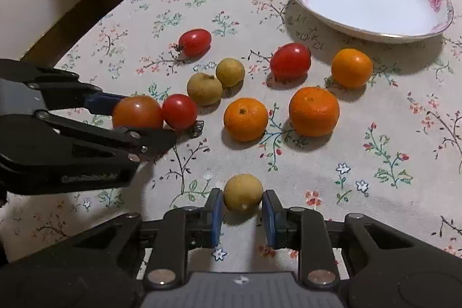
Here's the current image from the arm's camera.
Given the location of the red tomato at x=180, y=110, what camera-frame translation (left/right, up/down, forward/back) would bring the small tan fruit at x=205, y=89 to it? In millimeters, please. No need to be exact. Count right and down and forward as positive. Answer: -17, 18, -12
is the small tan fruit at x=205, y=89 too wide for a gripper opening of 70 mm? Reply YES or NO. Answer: NO.
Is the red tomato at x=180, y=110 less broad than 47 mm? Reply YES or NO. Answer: YES.
